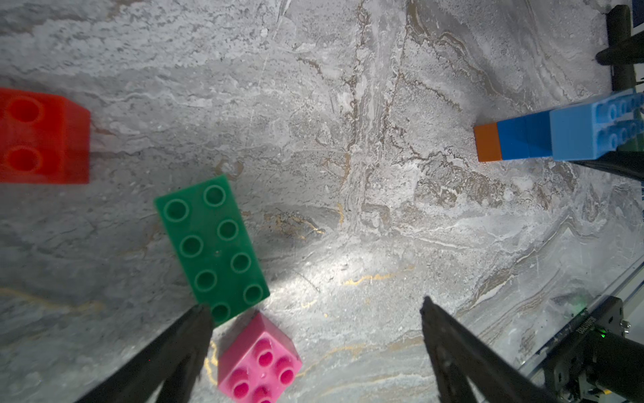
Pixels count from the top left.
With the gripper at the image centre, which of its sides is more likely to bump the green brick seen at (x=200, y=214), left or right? left
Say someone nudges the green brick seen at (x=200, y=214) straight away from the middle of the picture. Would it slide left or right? left
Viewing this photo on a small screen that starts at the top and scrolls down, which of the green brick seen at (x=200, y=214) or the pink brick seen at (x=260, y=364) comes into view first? the green brick
